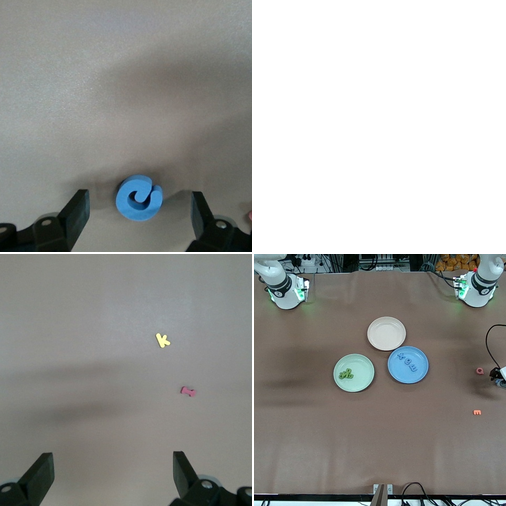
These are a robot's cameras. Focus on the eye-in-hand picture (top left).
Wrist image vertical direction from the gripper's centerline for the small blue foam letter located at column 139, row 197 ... up
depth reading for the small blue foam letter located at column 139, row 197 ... 14.9 cm
